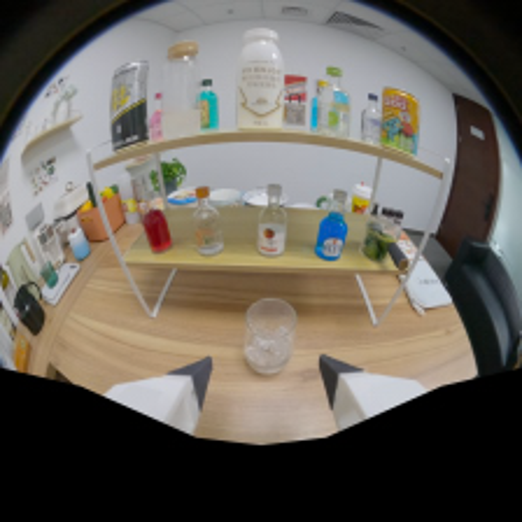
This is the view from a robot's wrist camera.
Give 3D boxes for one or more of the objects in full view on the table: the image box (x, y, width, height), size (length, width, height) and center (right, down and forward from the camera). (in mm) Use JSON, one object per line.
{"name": "clear glass cup", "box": [245, 298, 51, 77], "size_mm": [69, 64, 135], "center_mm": [11, 122, 276]}

